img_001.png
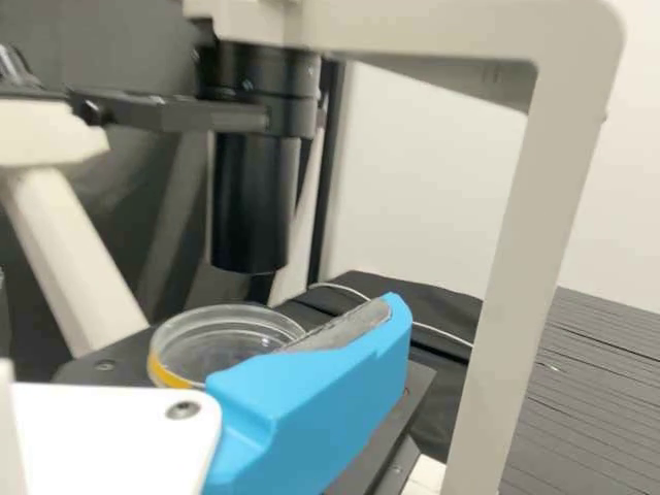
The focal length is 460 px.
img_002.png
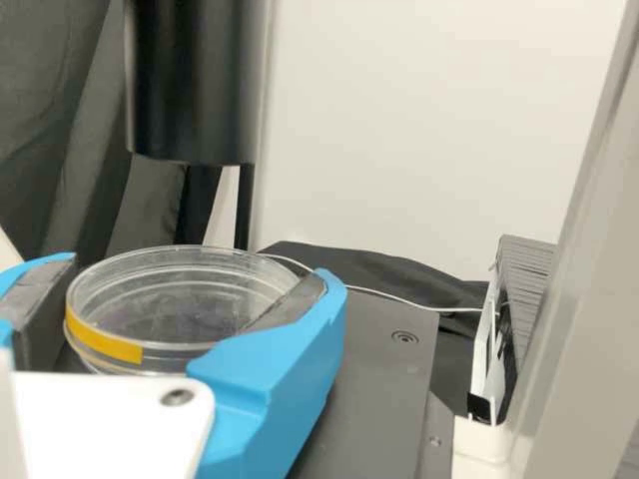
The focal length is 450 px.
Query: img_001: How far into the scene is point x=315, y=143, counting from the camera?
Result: 1123 mm
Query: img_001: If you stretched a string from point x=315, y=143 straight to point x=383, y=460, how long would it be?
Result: 958 mm
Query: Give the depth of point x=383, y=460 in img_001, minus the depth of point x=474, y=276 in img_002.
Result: -616 mm
